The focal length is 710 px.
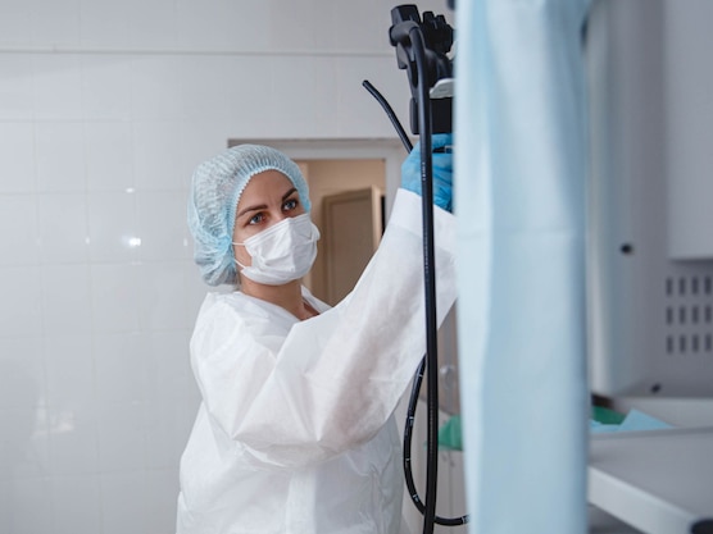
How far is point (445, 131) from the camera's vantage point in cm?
87

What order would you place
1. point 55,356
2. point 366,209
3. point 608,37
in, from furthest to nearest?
1. point 366,209
2. point 55,356
3. point 608,37

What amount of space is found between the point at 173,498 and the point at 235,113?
136 cm

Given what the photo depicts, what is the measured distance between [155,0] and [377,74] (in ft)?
2.66

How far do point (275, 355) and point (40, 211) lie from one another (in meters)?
1.64

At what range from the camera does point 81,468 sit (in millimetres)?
2418

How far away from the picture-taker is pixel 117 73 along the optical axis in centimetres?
242

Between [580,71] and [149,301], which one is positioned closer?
[580,71]

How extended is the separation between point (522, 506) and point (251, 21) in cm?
230

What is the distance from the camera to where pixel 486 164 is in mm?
508

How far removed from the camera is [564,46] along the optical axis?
0.50m

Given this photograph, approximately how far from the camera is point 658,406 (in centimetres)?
181

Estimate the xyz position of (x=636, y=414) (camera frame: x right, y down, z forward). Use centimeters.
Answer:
(40, 21, 103)

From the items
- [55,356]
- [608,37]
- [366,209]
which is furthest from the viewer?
[366,209]

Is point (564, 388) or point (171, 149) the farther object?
point (171, 149)

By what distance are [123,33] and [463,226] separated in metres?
2.22

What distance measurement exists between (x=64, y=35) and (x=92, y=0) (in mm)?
154

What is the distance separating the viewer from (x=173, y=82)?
8.03ft

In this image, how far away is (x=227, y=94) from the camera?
2.48 metres

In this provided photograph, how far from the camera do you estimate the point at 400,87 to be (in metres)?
2.60

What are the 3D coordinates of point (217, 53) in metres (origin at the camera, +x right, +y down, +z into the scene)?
(-0.48, -0.74, 2.48)

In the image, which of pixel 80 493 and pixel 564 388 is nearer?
pixel 564 388

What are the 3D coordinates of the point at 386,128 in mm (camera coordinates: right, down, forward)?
(110, -506, 2609)
